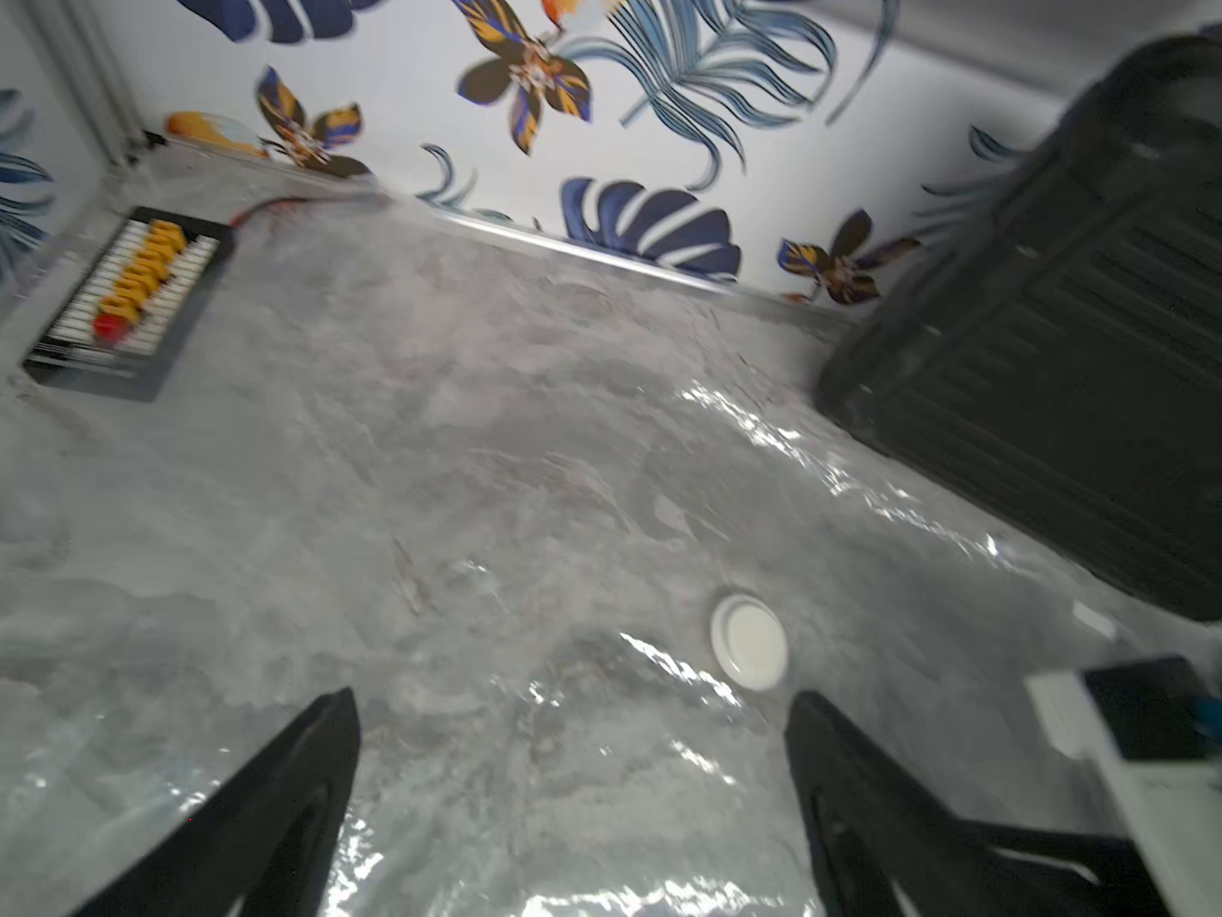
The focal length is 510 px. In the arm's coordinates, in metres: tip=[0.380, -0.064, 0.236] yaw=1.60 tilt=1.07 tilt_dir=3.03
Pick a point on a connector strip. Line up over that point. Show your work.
Connector strip: pixel (127, 302)
Going straight down, the gripper lands at: (471, 775)
Offset right in the picture ≈ -0.267 m
Offset up in the picture ≈ 0.260 m
Picture right, in the arm's axes = (cos(yaw), sin(yaw)) = (cos(1.60), sin(1.60)) = (-0.029, 1.000)
Picture up, in the arm's axes = (-sin(yaw), cos(yaw)) = (-1.000, -0.029)
Move = offset right × picture right + offset up × picture up = -0.267 × (-0.029, 1.000) + 0.260 × (-1.000, -0.029) = (-0.252, -0.275) m
New position = tip + move = (0.380, -0.064) + (-0.252, -0.275) = (0.128, -0.339) m
Distance to move = √((-0.252)² + (-0.275)²) = 0.373 m
Lined up to begin with (within 0.02 m)? 0.373 ≥ 0.02, so no
